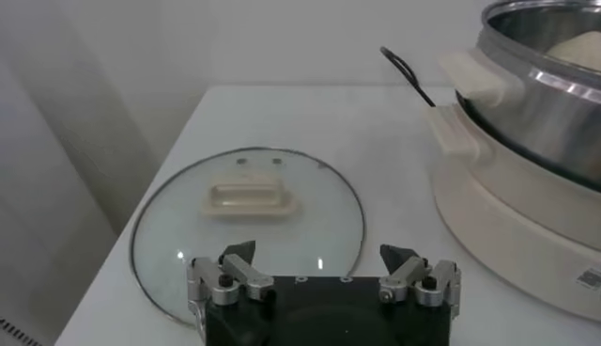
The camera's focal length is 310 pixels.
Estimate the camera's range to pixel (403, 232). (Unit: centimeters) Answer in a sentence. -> Pixel (403, 232) lies at roughly 37.1 cm from the camera.
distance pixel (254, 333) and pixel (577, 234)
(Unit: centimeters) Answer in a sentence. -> The straight-line distance between pixel (254, 333) and pixel (577, 234) is 26.9 cm.
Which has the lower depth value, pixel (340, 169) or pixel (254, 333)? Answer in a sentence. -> Checking pixel (340, 169) against pixel (254, 333), the one with less depth is pixel (254, 333).
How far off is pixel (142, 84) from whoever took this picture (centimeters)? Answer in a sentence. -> Pixel (142, 84) has a depth from the camera of 66.0 cm.
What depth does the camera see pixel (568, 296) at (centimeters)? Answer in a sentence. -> The distance from the camera to pixel (568, 296) is 27.6 cm.
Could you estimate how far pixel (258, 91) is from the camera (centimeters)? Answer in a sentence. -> From the viewpoint of this photo, pixel (258, 91) is 63.0 cm away.
